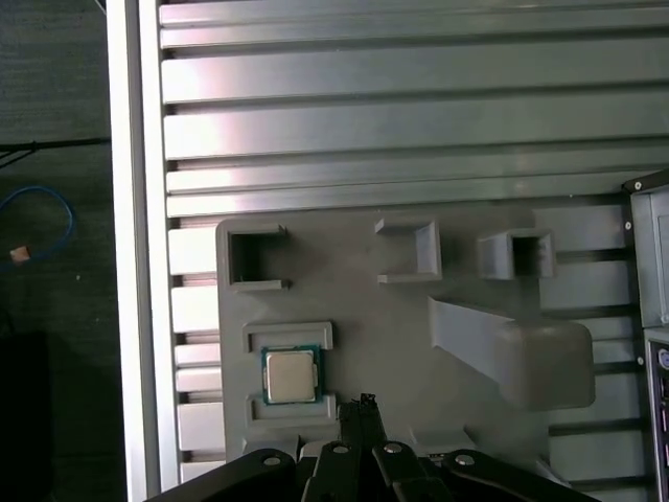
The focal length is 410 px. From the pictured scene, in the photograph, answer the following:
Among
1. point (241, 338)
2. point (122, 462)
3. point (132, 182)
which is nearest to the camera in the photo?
point (241, 338)

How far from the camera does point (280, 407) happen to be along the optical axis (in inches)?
10.45

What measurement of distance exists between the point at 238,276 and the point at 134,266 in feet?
0.279

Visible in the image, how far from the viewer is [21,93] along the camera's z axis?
45.55 inches

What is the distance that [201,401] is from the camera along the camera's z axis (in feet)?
0.930

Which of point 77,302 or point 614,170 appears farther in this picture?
point 77,302

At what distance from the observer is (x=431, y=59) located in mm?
292

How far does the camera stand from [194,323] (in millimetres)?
283

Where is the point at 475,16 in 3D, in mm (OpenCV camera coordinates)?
(101, -172, 294)

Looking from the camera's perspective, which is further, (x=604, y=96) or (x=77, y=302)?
(x=77, y=302)

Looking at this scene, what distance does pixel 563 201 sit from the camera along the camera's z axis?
0.292m

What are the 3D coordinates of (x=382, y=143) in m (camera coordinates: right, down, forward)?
(0.033, -0.079, 0.289)

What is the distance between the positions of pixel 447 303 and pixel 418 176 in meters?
0.095

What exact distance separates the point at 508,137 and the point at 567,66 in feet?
0.224

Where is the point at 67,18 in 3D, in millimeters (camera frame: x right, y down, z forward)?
(-763, -679, 1166)

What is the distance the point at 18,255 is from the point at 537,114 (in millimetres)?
1325

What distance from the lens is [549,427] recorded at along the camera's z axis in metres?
0.285

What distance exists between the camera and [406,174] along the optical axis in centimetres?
29.0

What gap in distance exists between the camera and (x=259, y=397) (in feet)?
0.878

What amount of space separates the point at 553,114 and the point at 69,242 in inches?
48.40

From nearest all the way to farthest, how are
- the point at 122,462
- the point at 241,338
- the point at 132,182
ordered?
the point at 241,338 < the point at 132,182 < the point at 122,462

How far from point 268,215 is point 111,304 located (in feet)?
3.361

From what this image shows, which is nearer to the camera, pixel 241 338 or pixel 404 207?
pixel 241 338
